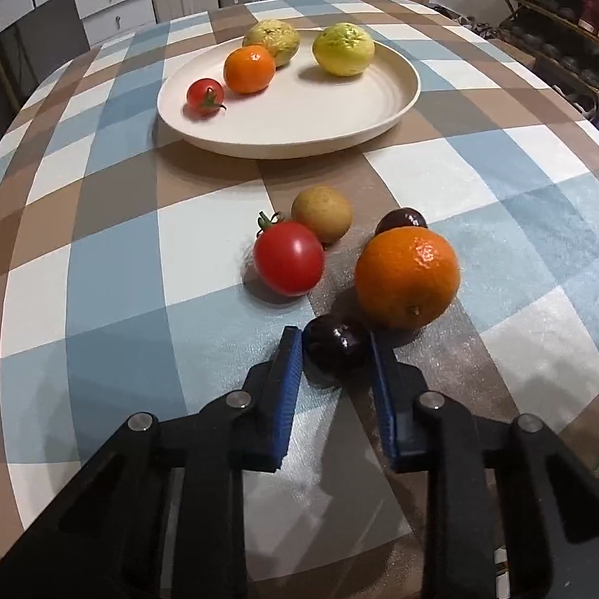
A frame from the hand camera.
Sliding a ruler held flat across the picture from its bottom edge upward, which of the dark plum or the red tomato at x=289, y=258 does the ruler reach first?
the dark plum

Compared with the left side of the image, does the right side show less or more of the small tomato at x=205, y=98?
less

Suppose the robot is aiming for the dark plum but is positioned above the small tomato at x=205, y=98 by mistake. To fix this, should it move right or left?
right

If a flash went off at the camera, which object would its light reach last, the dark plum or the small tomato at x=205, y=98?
the small tomato

